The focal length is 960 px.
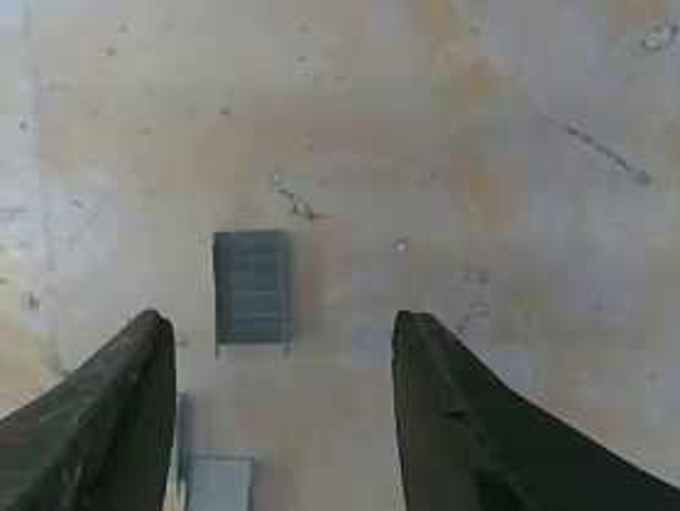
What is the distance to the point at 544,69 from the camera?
0.540ft

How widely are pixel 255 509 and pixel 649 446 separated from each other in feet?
0.258

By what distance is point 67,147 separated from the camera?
0.163 meters

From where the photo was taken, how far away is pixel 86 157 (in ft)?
0.537

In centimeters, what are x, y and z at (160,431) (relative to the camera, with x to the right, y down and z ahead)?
(-2.5, 2.4, 13.4)

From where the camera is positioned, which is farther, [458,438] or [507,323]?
[507,323]

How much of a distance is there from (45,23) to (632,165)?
10.5cm

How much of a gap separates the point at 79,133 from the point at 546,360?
0.096 m

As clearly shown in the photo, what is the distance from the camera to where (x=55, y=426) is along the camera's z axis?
0.318ft

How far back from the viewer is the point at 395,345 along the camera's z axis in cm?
16.0

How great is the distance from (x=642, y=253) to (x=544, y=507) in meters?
0.110

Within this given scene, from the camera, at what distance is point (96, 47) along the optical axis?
157 mm

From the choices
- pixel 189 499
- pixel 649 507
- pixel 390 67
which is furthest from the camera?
pixel 189 499

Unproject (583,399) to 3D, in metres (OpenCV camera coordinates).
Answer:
(0.047, 0.028, 0.188)

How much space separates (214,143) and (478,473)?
93 millimetres

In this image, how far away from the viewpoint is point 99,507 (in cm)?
9.2

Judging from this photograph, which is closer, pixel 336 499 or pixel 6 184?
pixel 6 184

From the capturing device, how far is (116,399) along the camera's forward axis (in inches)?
4.14

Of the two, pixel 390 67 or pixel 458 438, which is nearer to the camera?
pixel 458 438

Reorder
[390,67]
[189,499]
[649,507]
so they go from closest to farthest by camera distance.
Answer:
[649,507]
[390,67]
[189,499]

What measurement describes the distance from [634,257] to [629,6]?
0.046m

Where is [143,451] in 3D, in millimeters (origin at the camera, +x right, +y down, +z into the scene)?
(-24, 23, 116)

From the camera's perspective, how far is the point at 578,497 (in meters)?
0.080
